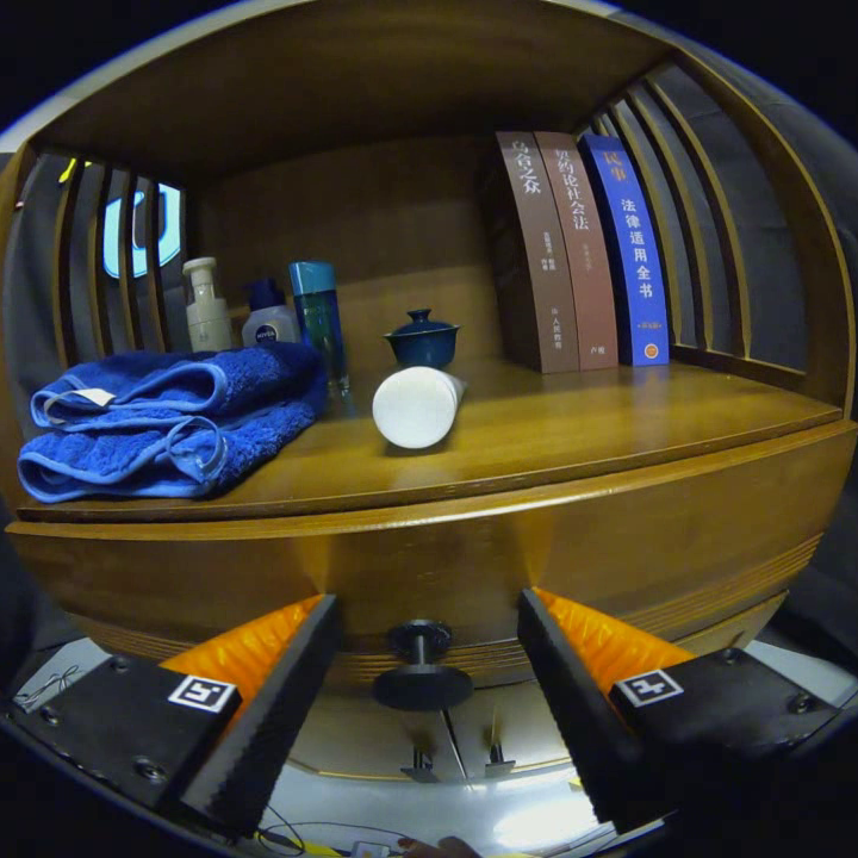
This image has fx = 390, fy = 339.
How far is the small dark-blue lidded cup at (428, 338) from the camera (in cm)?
35.7
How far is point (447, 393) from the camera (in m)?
0.164
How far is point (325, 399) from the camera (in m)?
0.290
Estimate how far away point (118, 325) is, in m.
0.281
